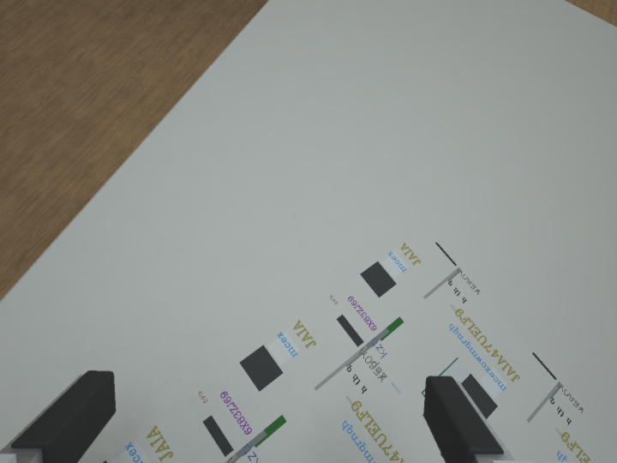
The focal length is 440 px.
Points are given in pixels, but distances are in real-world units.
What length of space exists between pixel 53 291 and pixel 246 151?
158mm

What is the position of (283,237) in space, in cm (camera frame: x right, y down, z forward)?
(-1.8, 0.4, 30.3)

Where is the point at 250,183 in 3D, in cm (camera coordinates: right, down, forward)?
(-4.2, -3.4, 31.6)

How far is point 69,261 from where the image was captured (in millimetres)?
265

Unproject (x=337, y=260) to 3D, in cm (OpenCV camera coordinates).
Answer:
(2.0, 2.0, 30.4)

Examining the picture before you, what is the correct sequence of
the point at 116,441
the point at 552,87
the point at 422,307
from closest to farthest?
the point at 116,441, the point at 422,307, the point at 552,87

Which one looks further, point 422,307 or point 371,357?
point 422,307

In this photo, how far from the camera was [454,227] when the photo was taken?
0.34 meters

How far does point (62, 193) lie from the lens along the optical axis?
108.4cm

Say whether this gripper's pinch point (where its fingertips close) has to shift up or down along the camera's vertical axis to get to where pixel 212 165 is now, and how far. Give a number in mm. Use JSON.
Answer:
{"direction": "up", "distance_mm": 104}

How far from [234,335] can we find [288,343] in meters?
0.03

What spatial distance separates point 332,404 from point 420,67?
1.023 ft

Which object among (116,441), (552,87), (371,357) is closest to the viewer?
(116,441)

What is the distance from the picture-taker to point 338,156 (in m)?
0.34

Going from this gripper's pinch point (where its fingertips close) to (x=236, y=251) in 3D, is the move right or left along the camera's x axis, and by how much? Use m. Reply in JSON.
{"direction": "left", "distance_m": 0.035}

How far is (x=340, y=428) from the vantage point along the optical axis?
0.26 metres

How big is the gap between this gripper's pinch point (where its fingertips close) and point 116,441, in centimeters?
13.1

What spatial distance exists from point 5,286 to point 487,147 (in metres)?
1.03

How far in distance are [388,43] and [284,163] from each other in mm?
181

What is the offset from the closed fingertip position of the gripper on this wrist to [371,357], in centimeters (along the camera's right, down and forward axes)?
(5.3, 2.5, 12.8)

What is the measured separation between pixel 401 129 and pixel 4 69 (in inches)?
50.78

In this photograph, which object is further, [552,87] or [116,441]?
[552,87]

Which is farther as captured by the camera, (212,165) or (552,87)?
(552,87)

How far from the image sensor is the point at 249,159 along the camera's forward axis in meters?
0.33

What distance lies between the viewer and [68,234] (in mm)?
272

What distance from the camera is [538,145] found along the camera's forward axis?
0.40 m

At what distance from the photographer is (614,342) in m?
0.32
